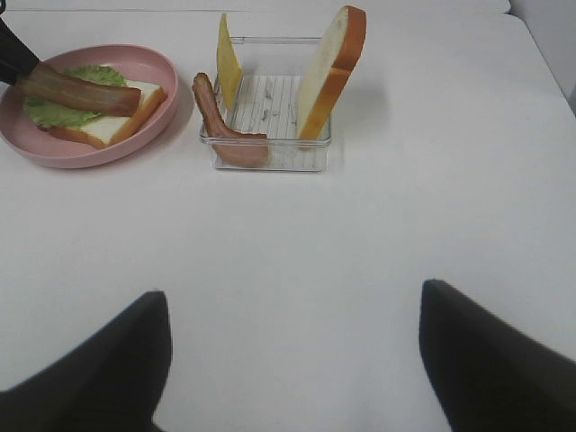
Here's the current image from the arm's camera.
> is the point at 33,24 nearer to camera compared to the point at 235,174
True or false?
False
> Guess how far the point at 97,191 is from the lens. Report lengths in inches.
18.5
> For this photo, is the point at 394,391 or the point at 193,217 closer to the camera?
point at 394,391
